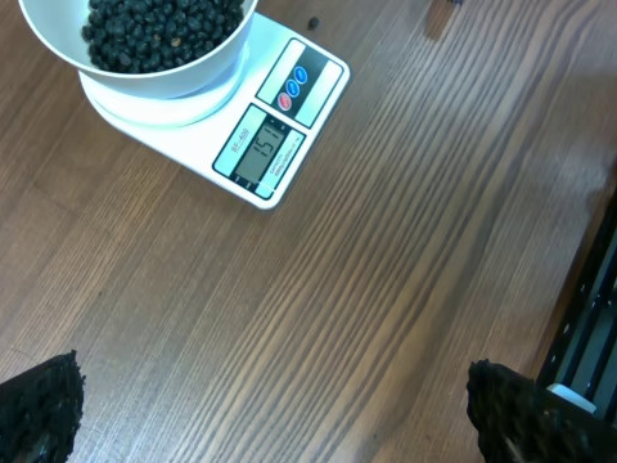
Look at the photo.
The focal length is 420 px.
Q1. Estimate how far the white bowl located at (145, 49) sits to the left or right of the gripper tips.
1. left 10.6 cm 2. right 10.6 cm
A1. 1

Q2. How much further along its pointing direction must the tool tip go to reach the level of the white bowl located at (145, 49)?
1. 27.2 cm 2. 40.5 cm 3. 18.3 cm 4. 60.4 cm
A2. 1

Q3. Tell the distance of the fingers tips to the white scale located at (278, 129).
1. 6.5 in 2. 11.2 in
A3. 2

